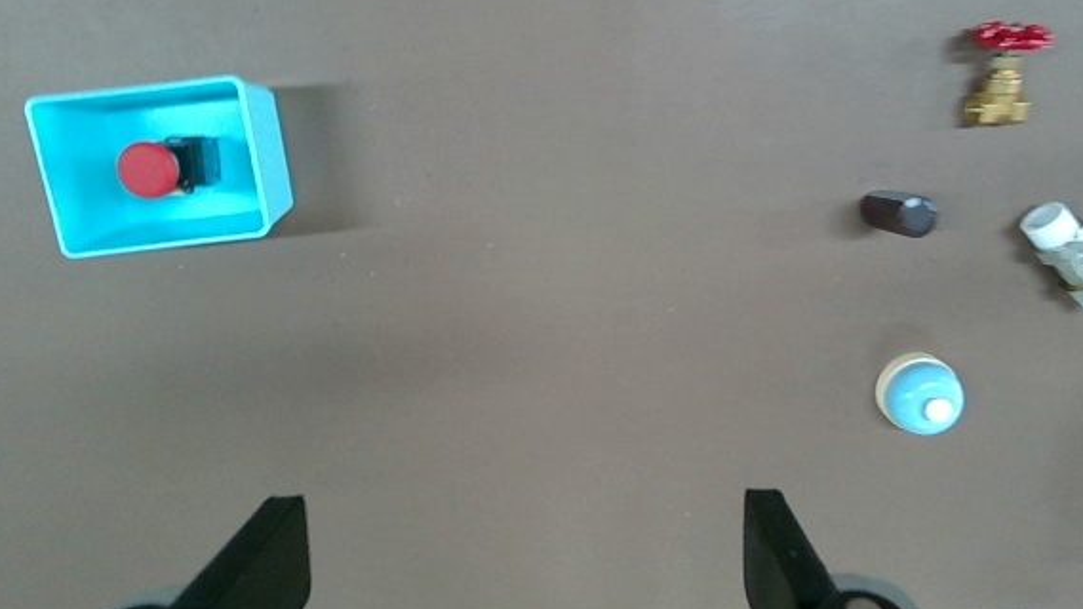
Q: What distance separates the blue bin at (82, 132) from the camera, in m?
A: 0.523 metres
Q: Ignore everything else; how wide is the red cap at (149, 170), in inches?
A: 1.6 inches
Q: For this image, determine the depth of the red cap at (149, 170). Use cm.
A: 48.2 centimetres
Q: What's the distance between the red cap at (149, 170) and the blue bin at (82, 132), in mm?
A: 89 millimetres
